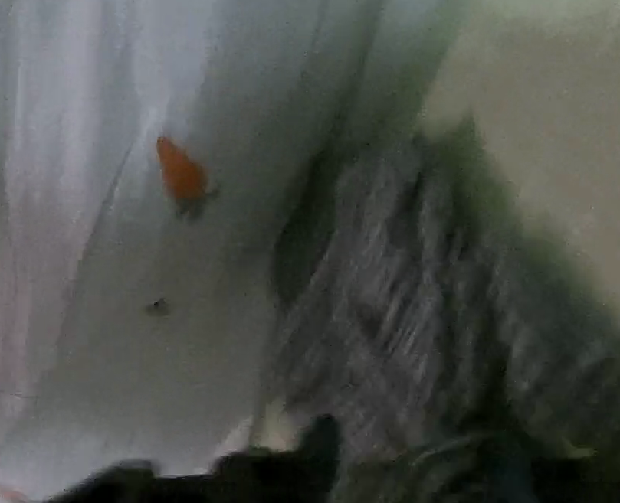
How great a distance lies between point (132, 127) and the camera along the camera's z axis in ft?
1.175

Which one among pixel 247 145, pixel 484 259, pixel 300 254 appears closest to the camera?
pixel 484 259

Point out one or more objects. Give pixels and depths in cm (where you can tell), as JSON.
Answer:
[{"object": "shirt", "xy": [424, 285]}, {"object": "blanket", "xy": [26, 63], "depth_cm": 31.0}]

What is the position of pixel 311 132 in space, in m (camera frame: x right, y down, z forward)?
(0.000, -0.091, 0.431)

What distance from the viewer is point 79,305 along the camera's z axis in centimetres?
43.7

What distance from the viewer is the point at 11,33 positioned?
29.5 centimetres

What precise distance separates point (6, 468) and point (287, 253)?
416mm

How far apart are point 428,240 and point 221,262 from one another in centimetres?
22.0

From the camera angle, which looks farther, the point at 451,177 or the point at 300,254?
the point at 300,254

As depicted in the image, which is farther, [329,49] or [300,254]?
[300,254]

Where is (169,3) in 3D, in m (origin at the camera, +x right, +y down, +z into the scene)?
(-0.090, -0.149, 0.315)

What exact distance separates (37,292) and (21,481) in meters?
0.317

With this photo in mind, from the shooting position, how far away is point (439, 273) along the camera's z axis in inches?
11.39

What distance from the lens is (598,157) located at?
230 mm

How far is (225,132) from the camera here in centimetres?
38.9

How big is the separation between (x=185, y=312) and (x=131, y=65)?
0.765 ft

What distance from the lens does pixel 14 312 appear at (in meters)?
0.418

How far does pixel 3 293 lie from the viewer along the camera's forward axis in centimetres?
40.4
